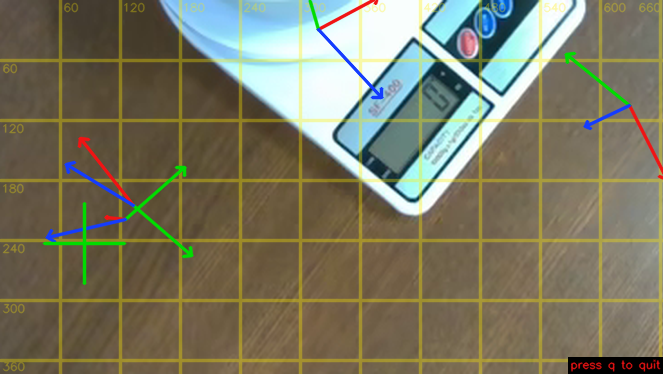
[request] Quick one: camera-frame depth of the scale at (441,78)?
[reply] About 30.5 cm.
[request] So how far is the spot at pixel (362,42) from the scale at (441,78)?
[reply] About 4.5 cm.
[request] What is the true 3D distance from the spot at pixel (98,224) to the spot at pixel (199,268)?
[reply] About 6.1 cm.
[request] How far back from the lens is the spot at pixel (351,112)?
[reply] About 30.5 cm.
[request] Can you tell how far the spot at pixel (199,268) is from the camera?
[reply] About 32.4 cm.
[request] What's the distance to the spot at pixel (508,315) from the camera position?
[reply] About 29.6 cm.
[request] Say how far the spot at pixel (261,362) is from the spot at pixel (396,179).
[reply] About 11.9 cm.
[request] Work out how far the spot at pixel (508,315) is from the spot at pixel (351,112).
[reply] About 13.3 cm.
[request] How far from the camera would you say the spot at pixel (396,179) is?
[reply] About 30.0 cm.
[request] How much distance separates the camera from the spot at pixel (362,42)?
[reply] About 30.8 cm.
